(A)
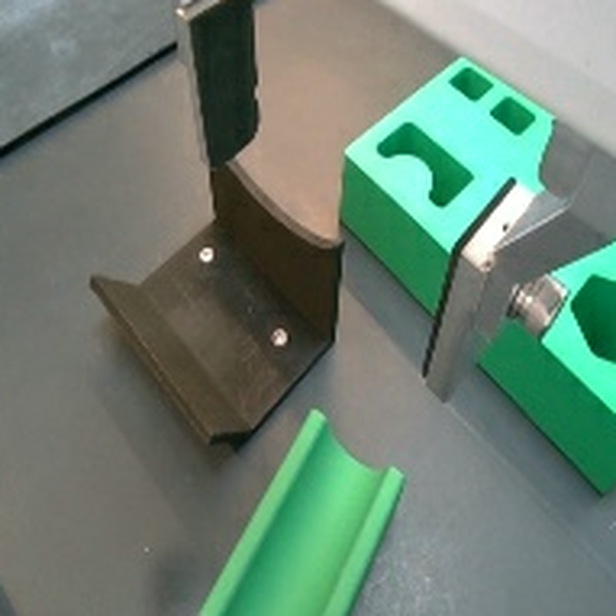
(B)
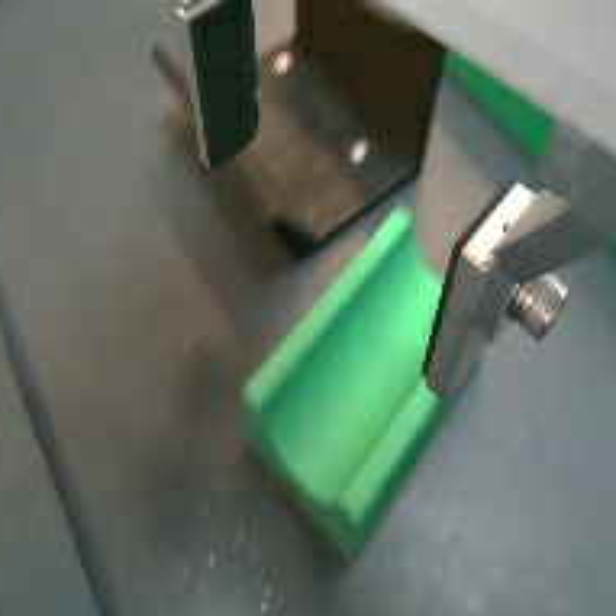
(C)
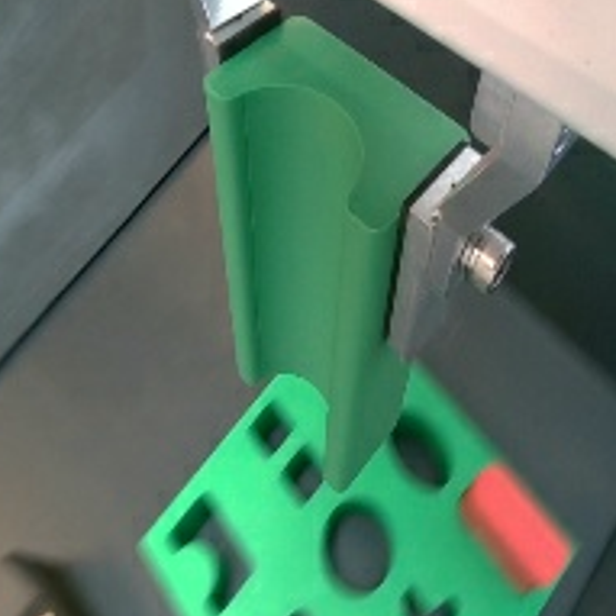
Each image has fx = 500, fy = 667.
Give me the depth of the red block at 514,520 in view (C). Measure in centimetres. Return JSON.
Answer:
{"value_cm": 31.4}
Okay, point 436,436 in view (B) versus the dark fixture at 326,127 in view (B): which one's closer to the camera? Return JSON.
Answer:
{"value": "point 436,436 in view (B)"}
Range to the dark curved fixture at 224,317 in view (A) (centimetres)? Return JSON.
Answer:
{"value_cm": 34.0}
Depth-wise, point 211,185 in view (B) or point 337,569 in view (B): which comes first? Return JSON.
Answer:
{"value": "point 337,569 in view (B)"}
